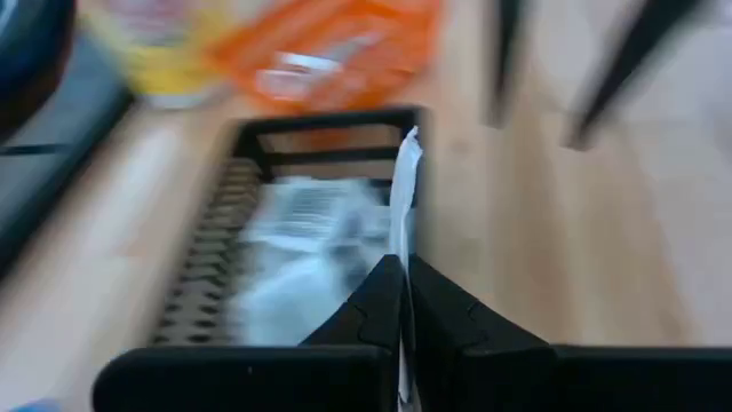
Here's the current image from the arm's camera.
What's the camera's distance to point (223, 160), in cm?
Approximately 20.7 cm.
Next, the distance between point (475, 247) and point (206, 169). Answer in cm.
Approximately 20.8 cm.
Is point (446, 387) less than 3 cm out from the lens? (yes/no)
No.
